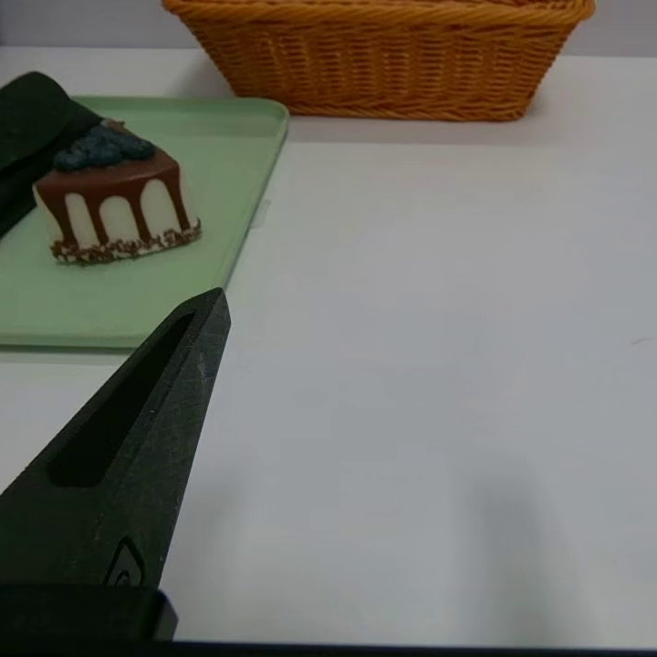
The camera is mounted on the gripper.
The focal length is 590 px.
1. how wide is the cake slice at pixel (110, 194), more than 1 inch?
yes
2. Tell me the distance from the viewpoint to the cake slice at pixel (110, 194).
about 11 inches
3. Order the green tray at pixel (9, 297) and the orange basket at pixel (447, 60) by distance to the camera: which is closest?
the green tray
